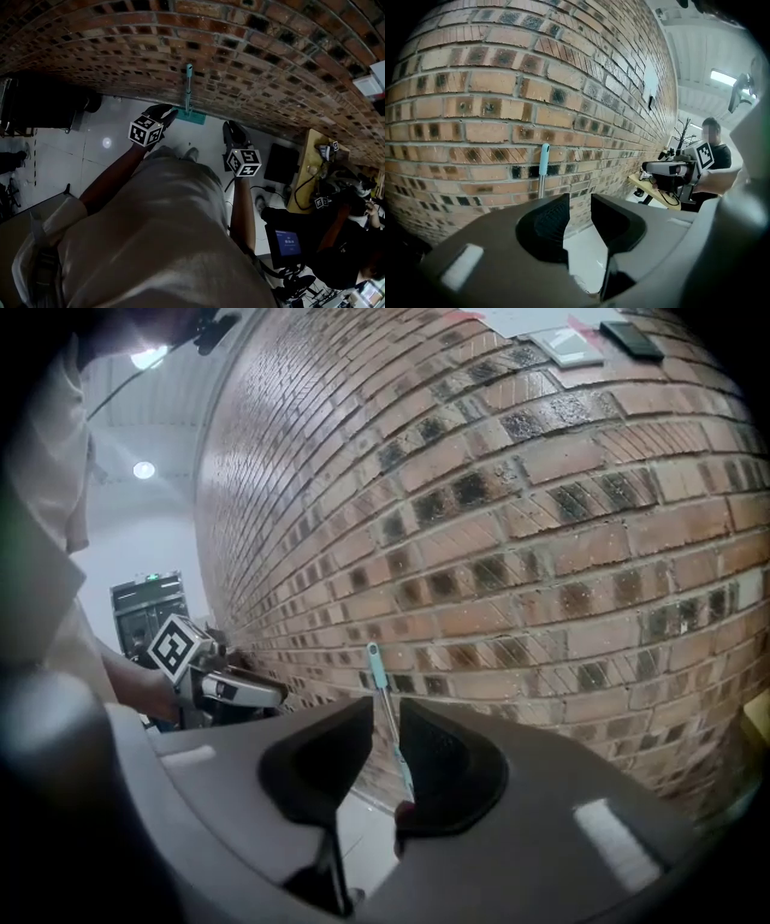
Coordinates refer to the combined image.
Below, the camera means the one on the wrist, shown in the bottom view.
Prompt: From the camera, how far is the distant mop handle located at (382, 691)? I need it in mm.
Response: 421 mm

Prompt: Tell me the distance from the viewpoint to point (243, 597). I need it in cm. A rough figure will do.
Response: 95 cm

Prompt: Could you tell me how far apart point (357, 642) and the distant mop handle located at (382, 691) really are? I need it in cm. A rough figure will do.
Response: 14 cm

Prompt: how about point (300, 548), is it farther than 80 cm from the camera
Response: nope

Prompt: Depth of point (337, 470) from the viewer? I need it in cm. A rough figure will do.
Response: 33 cm

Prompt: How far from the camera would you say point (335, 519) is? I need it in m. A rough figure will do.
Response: 0.36 m

